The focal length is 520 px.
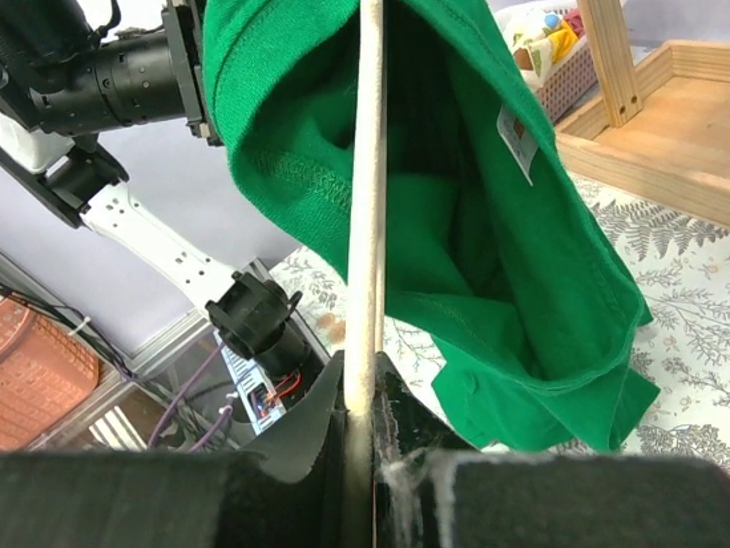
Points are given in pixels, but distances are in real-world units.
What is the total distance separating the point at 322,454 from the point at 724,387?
1.563ft

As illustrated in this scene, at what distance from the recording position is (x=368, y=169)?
0.416 ft

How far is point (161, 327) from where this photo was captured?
0.930 m

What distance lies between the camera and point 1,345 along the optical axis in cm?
83.8

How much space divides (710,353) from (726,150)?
28.4 cm

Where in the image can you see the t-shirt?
[466,220]

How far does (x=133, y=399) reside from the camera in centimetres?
90.7

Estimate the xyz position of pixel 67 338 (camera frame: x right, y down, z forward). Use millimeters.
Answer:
(-493, 107, 850)

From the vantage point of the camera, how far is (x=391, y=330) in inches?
26.16

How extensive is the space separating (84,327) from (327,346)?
17.08 inches

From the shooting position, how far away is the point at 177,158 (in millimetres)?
824

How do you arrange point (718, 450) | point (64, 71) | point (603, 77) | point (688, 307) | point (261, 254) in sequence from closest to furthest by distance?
1. point (64, 71)
2. point (718, 450)
3. point (688, 307)
4. point (603, 77)
5. point (261, 254)

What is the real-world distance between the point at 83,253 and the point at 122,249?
0.192 feet

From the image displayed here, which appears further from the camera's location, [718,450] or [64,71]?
[718,450]

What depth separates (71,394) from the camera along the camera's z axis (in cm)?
87.6

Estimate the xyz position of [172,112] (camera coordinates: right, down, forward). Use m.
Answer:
(-0.136, -0.114, 0.369)

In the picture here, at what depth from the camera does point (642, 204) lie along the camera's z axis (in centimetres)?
61.5

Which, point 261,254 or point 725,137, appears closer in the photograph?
point 725,137
